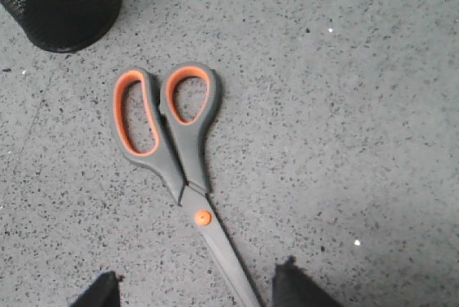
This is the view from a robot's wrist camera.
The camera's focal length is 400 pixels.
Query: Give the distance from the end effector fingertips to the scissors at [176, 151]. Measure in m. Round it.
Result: 0.16 meters.
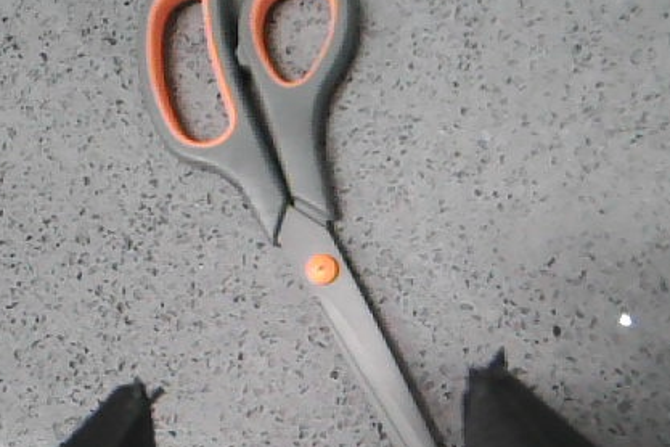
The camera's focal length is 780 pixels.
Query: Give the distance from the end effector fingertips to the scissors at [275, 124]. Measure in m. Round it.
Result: 0.16 meters.
